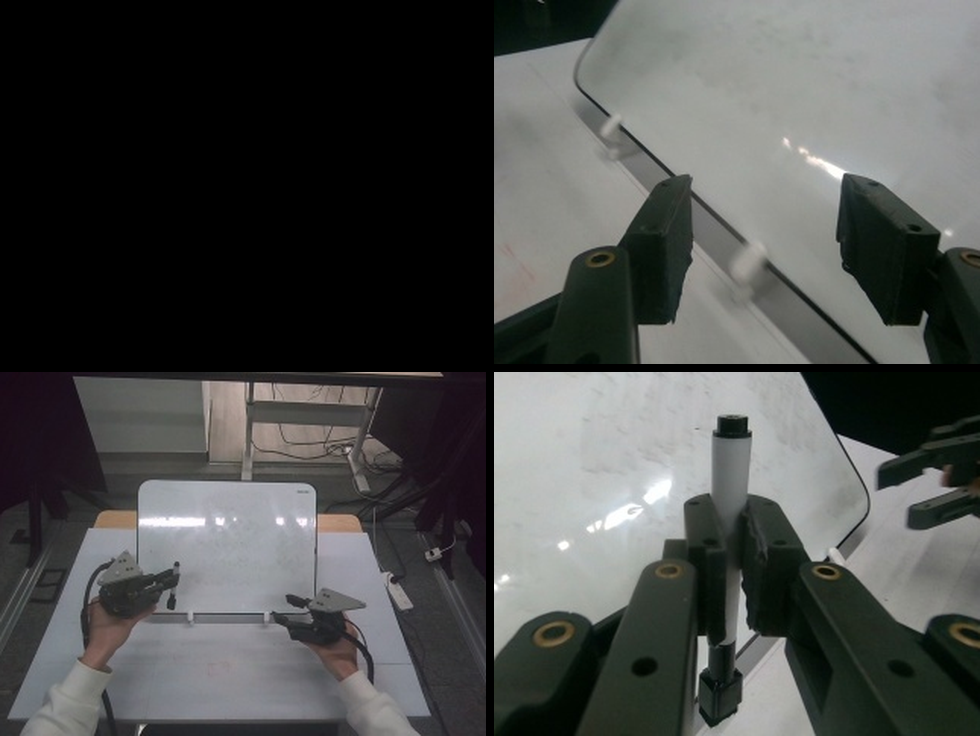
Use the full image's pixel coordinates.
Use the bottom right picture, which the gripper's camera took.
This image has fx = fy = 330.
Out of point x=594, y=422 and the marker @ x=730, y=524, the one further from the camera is point x=594, y=422.
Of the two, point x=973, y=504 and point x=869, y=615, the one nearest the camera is point x=869, y=615.
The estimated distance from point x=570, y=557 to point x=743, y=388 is 0.220 m.
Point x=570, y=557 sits 0.185 m from the camera.
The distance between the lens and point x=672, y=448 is 0.243 m.
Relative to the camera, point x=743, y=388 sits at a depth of 0.302 m.
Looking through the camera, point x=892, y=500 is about 0.452 m away.
